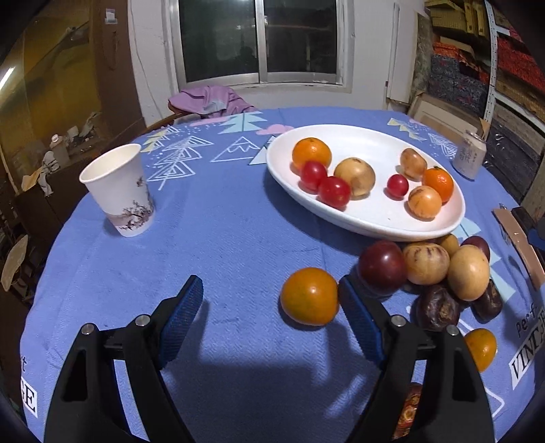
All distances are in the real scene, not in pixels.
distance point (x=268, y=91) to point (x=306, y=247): 126.0 centimetres.
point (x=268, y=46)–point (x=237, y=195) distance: 132.1 centimetres.
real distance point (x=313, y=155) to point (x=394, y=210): 10.7 centimetres.
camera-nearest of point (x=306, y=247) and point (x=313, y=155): Point (x=306, y=247).
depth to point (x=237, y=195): 23.3 centimetres.
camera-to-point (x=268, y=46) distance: 97.1 centimetres.
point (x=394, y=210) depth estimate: 19.4 centimetres.
